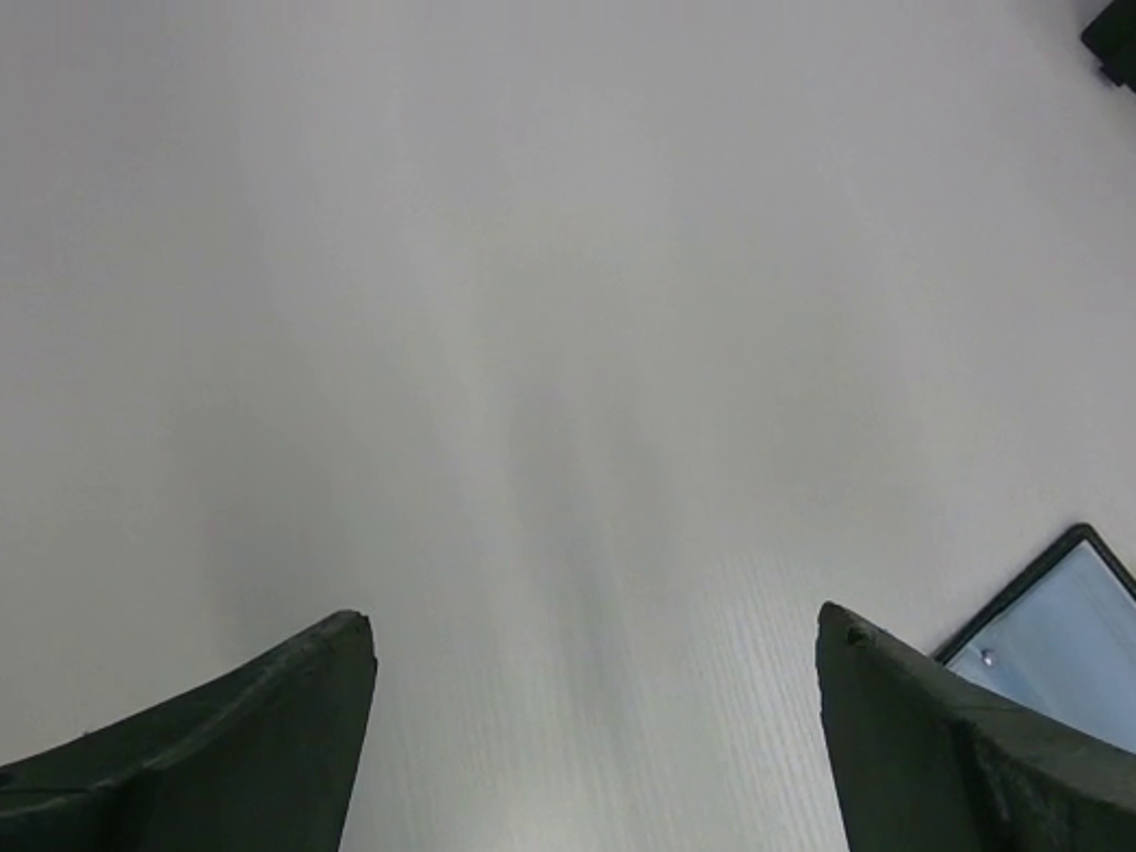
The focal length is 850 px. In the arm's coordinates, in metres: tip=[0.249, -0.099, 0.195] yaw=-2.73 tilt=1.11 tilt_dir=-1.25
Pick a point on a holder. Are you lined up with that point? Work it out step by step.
Holder: at (1100, 655)
Going straight down, the gripper lands at: (515, 680)
Error right in the image: about 0.251 m
Error up in the image: about 0.010 m
Image right, in the arm's axes = (cos(yaw), sin(yaw)) = (cos(-2.73), sin(-2.73)) = (-0.916, -0.400)
Image up, in the arm's axes = (-sin(yaw), cos(yaw)) = (0.400, -0.916)
Move = error right * image right + error up * image up = 0.251 * (-0.916, -0.400) + 0.010 * (0.400, -0.916) = (-0.226, -0.110) m
Goal = tip + move = (0.249, -0.099) + (-0.226, -0.110) = (0.023, -0.209) m
Distance to move = sqrt((-0.226)^2 + (-0.110)^2) = 0.251 m
Lined up (within 0.02 m)? 0.251 >= 0.02, so no
